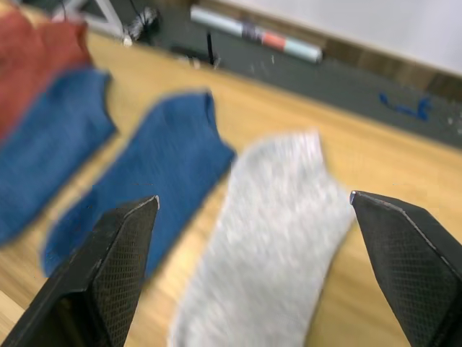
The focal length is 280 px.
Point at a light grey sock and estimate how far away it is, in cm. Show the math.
Pixel: (286, 218)
Edges: (216, 229), (326, 272)
Size in the image = sqrt((326 - 216)**2 + (272 - 229)**2) = 118 px
Actual size ~ 8.0 cm
Depth = focal length * actual size / size in the image = 280 * 8.0 / 118 = 19.0 cm
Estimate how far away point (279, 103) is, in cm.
23.9
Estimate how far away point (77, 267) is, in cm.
6.1
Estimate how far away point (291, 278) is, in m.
0.183
